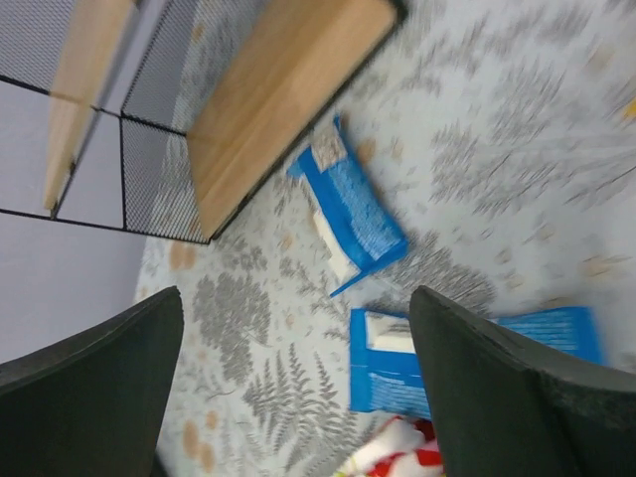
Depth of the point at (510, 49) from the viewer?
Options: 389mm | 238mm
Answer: 238mm
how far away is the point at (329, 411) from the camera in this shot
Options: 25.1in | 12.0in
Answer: 12.0in
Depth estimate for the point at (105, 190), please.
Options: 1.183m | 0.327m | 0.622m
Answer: 0.622m
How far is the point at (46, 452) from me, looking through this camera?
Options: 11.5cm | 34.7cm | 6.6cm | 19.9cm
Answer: 6.6cm
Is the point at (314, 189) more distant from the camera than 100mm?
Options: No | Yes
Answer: Yes
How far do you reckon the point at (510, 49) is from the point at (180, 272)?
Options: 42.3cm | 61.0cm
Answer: 42.3cm
